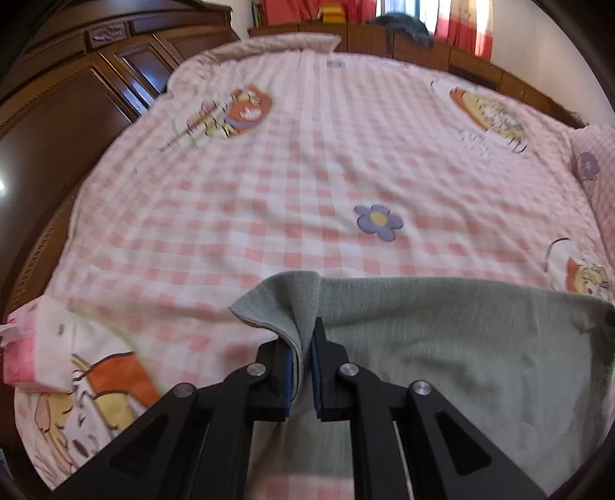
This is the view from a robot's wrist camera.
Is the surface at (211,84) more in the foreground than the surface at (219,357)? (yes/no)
no

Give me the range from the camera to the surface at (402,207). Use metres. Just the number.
0.252

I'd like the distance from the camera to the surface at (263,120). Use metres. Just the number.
0.369

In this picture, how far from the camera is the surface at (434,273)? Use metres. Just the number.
0.204

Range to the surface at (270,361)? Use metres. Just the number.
0.083

